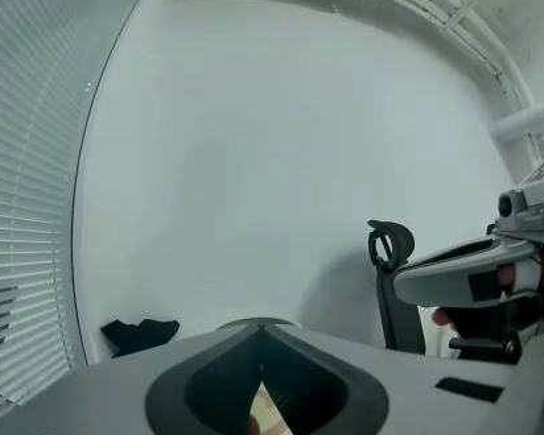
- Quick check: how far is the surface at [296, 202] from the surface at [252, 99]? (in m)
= 0.494
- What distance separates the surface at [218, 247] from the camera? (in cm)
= 71.0
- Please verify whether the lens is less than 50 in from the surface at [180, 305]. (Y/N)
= Y
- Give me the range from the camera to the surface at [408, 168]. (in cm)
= 94.8
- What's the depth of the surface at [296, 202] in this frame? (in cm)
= 79.2
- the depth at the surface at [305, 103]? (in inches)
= 33.7
